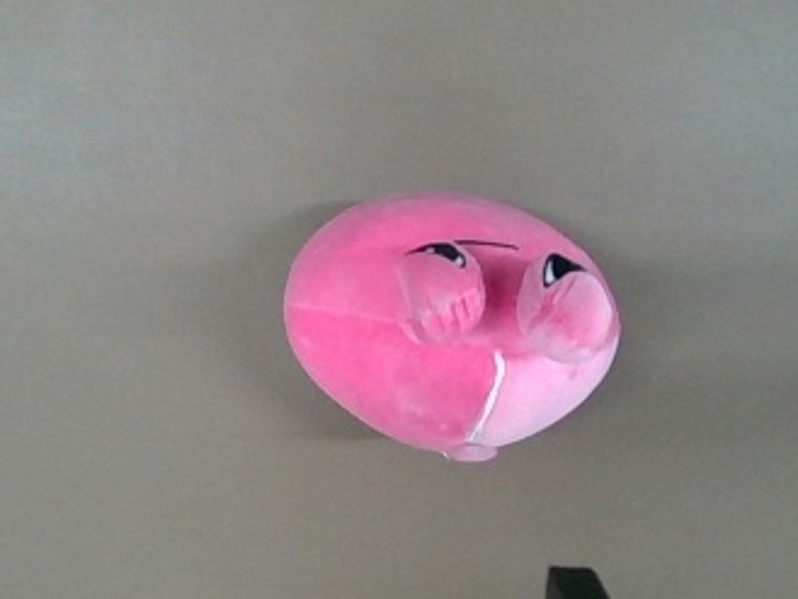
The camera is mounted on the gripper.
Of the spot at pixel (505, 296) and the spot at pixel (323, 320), the spot at pixel (505, 296) is higher.
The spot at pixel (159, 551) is zero centimetres above the table.
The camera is sixty-two centimetres above the table.
